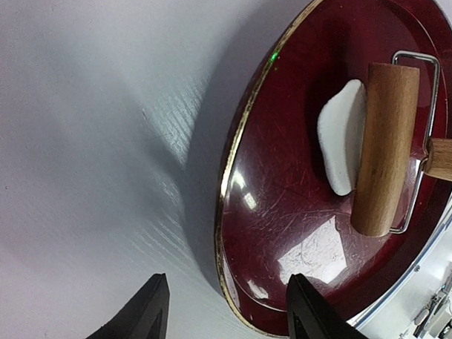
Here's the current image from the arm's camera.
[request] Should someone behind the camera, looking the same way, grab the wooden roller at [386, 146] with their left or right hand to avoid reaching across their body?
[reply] right
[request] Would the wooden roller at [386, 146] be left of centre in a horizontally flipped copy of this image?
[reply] yes
